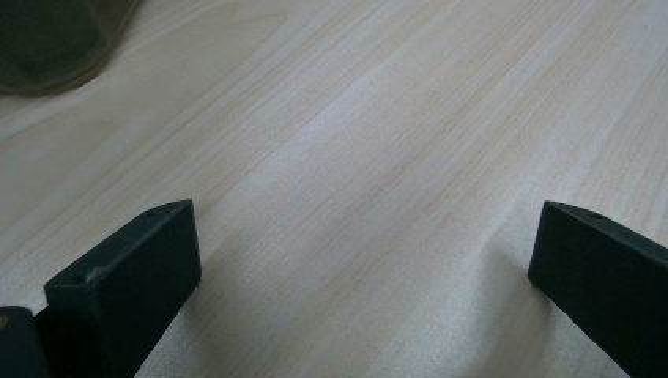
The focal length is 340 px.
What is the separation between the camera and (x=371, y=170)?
11.3 centimetres

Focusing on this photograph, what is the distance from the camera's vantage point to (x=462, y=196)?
108 millimetres

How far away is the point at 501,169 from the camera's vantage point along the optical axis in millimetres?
113

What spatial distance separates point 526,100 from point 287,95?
89 mm

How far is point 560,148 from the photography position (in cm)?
11.6

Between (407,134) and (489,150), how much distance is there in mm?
28

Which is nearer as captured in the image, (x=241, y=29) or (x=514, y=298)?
(x=514, y=298)

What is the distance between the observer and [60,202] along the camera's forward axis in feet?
0.35

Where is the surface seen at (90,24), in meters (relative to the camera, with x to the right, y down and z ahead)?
(-0.086, -0.059, 0.121)

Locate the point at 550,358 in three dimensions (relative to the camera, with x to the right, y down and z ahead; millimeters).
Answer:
(56, 44, 87)

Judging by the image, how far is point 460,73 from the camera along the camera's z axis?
0.13m

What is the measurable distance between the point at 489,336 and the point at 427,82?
90mm

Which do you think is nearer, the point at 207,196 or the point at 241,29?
the point at 207,196

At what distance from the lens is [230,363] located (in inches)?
3.42

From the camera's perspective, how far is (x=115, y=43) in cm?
14.0

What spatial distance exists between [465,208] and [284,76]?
82 mm

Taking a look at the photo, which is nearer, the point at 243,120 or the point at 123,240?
the point at 123,240

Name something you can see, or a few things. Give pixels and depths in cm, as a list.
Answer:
- box (54, 40): 11.4 cm
